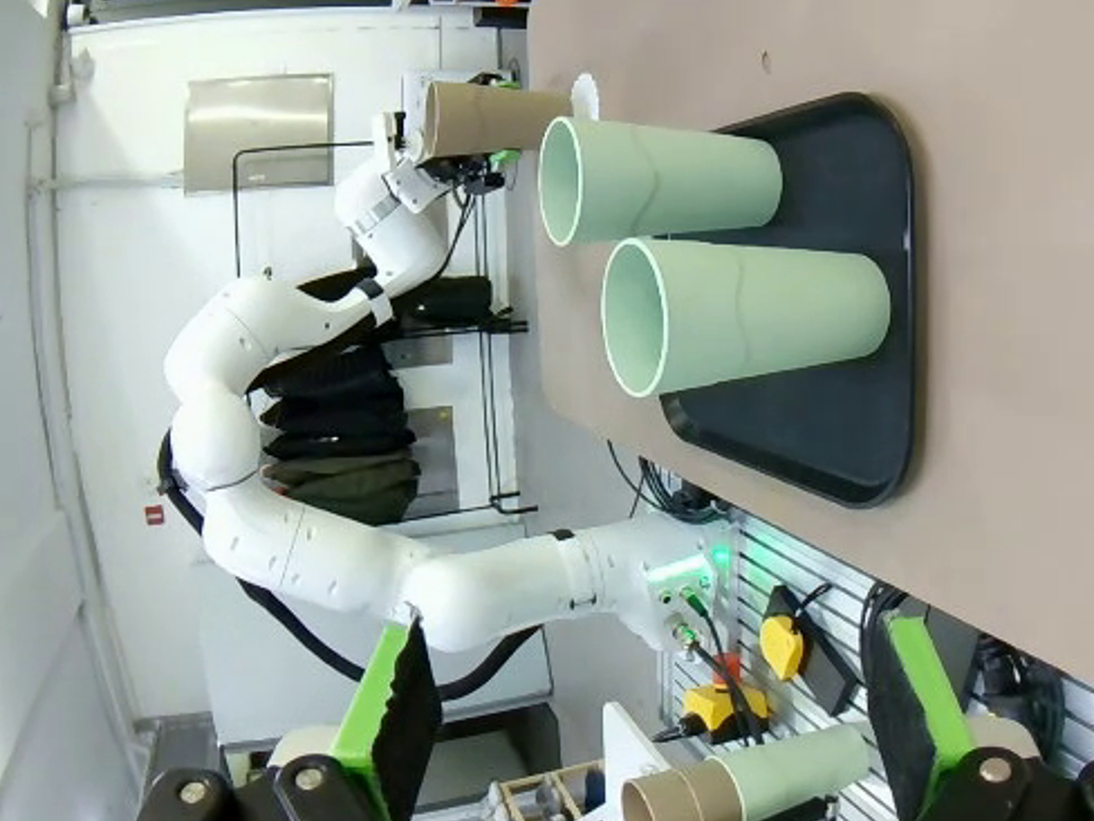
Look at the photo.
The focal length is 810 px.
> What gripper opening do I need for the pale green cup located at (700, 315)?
~7.0 centimeters
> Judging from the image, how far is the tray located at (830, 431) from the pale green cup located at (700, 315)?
~18.2 centimeters
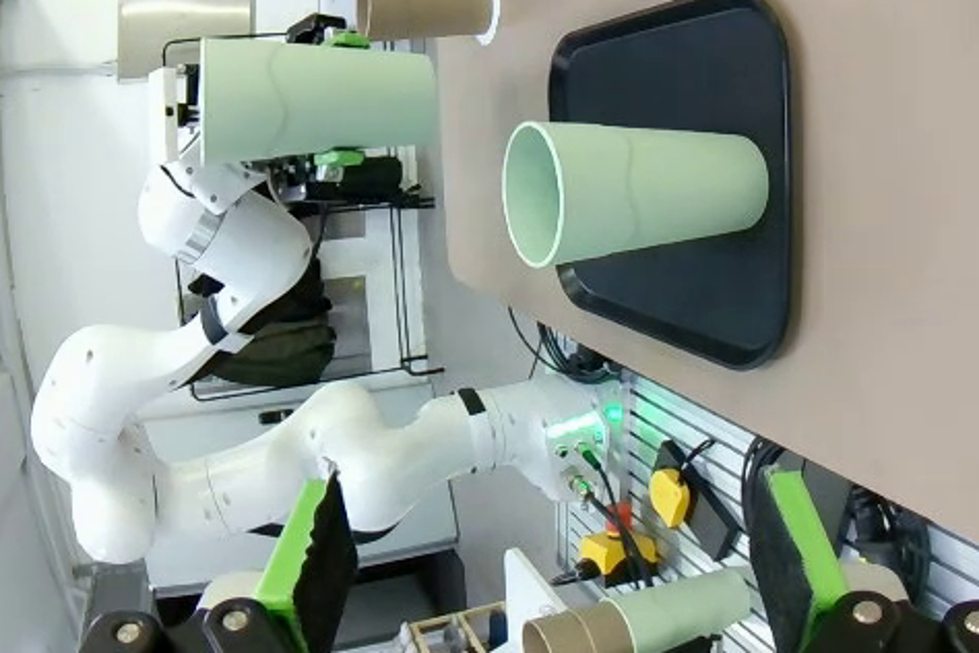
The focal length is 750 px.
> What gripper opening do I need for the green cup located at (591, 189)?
~7.1 centimeters
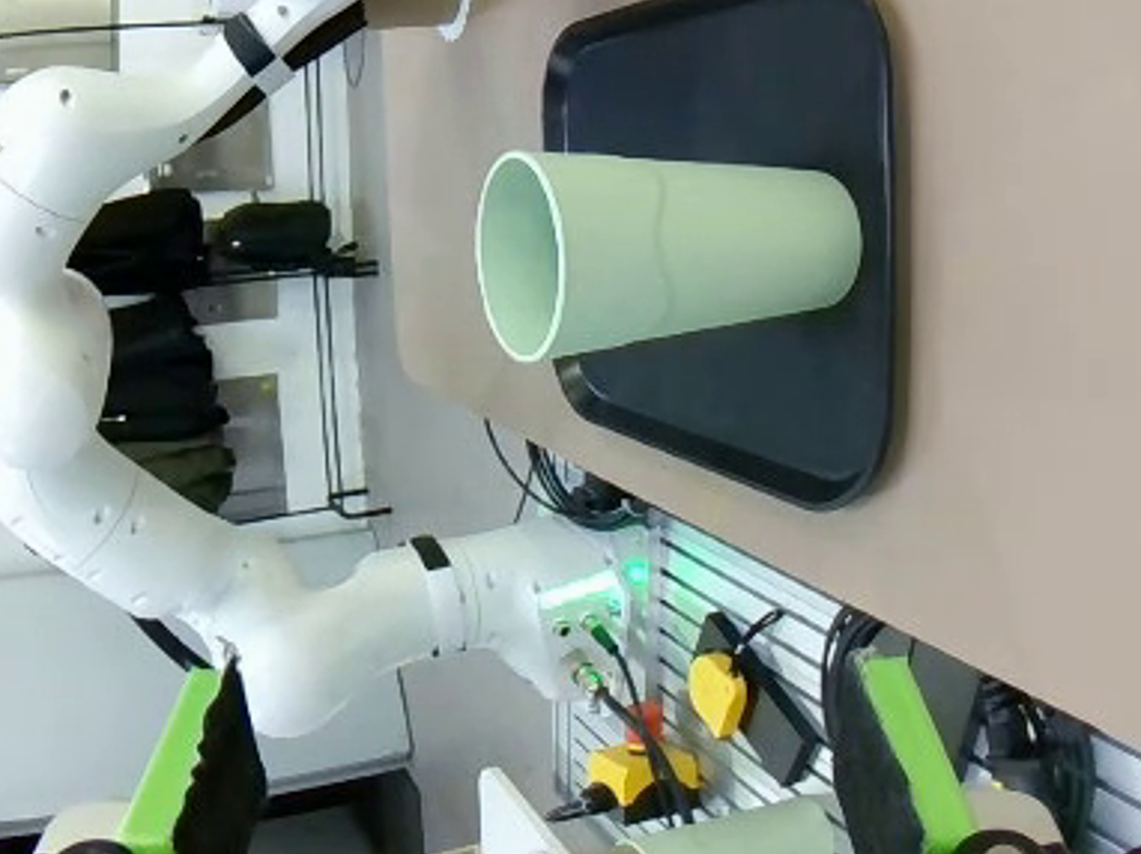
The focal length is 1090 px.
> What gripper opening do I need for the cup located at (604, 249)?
~7.2 centimeters
